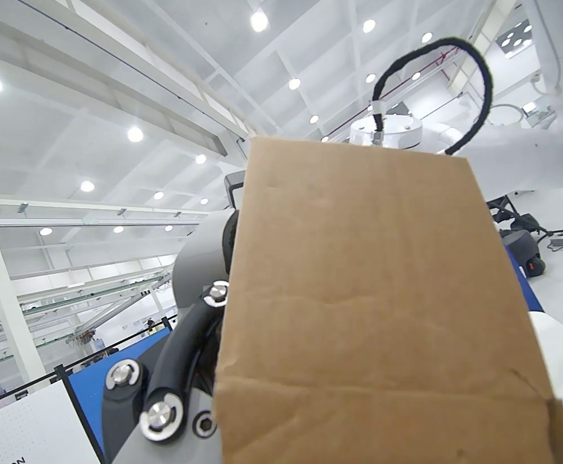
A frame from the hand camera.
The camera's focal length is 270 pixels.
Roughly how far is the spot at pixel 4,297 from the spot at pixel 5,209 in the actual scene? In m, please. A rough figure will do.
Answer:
~1.9m.
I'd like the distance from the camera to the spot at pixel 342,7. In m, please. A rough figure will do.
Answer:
~8.4m.
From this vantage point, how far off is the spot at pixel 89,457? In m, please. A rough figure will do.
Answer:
~2.0m.
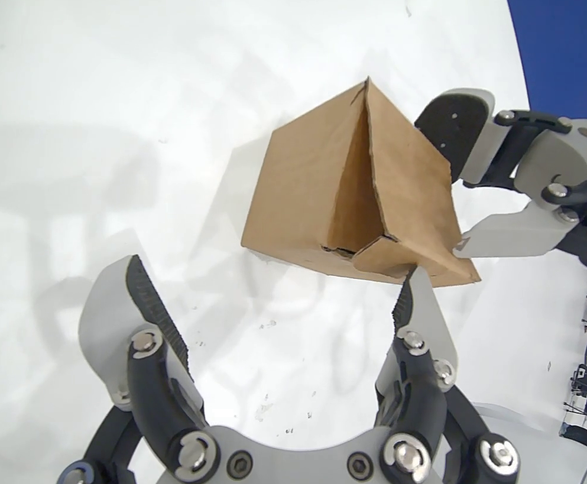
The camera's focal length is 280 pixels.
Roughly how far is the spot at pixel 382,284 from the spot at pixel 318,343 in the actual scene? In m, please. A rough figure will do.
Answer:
~0.1m.
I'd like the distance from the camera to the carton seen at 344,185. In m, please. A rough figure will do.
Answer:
~0.1m.
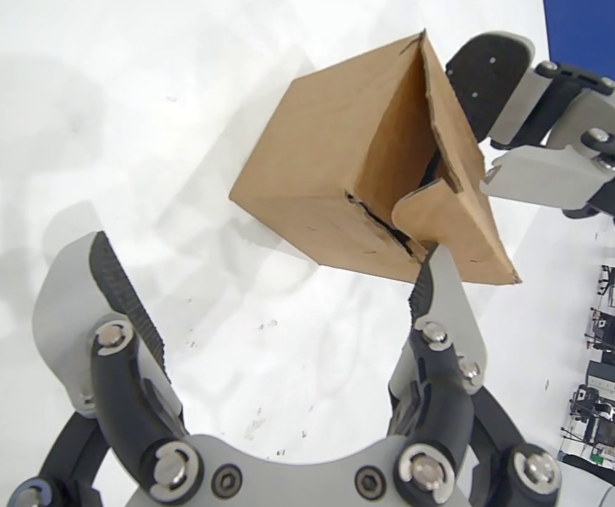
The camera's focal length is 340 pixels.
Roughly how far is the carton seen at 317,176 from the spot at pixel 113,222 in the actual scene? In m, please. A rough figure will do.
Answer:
~0.1m.
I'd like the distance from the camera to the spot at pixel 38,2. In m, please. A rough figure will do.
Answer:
~0.1m.
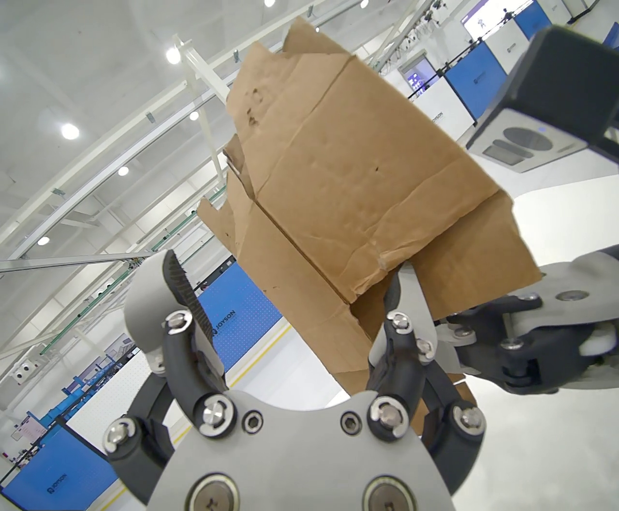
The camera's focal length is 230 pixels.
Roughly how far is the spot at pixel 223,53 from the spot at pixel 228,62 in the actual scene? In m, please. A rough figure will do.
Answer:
~0.3m.
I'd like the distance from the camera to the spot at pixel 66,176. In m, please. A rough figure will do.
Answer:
~3.3m.
